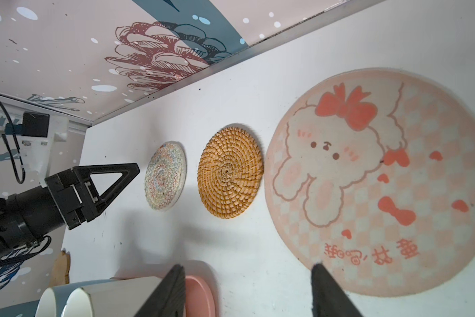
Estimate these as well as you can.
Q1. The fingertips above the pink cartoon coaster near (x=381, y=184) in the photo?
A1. No.

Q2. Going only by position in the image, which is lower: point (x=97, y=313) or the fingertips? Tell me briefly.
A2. In the image, point (x=97, y=313) appears lower than the fingertips.

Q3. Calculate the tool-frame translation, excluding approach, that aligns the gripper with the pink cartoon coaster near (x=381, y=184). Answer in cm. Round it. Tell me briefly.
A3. You'd move 11 centimetres right and 2 centimetres down.

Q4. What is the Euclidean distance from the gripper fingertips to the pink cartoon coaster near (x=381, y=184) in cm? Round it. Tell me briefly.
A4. About 14 centimetres.

